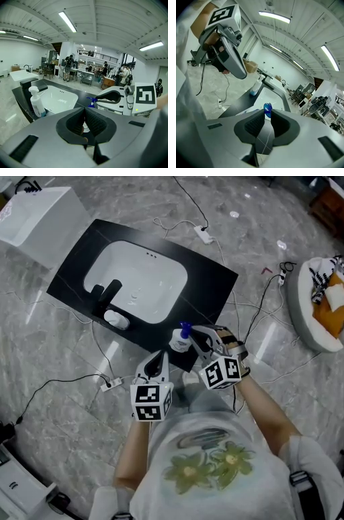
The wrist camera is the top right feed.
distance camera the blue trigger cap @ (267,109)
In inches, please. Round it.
Roughly 5 inches

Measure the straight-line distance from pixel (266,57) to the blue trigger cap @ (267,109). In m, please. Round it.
Roughly 5.36 metres

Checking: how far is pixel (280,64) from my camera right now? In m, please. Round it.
Roughly 4.44 metres

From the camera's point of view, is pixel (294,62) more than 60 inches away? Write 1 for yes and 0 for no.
1

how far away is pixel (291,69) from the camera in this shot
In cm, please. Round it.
Roughly 421 centimetres

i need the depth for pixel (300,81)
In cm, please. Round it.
Roughly 415 centimetres

